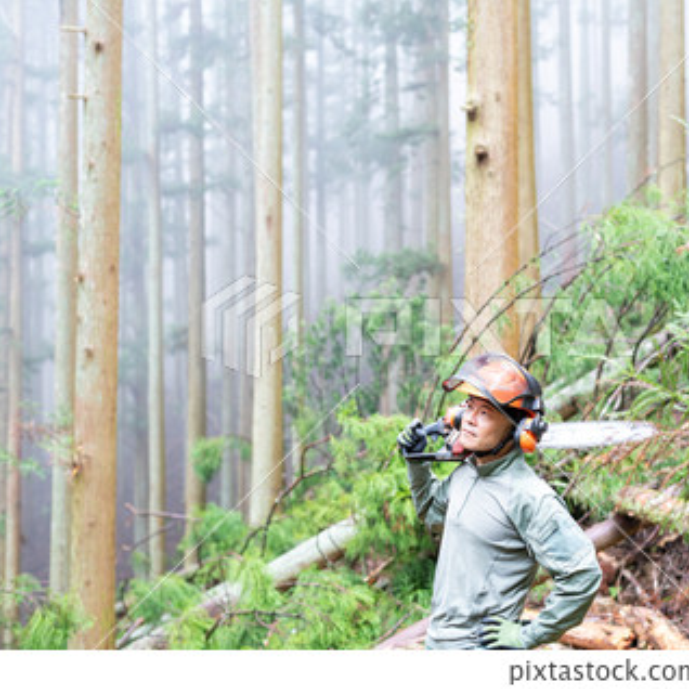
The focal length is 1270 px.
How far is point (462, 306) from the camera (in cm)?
573.4
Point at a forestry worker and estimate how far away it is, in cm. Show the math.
Pixel: (499, 518)
Endpoints: (479, 356), (514, 646)
Apparent span = sqrt((514 - 479)**2 + (646 - 356)**2) = 292 px
Physical span ~ 91.2 cm
Depth = focal length * physical span / apparent span = 1270 * 91.2 / 292 = 396.7 cm
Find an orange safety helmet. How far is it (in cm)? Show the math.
Pixel: (499, 384)
Endpoints: (458, 371), (540, 397)
Apparent span = sqrt((540 - 458)**2 + (397 - 371)**2) = 86 px
Physical span ~ 26.9 cm
Depth = focal length * physical span / apparent span = 1270 * 26.9 / 86 = 397.2 cm
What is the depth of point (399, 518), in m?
5.715
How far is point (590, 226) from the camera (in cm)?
569.7
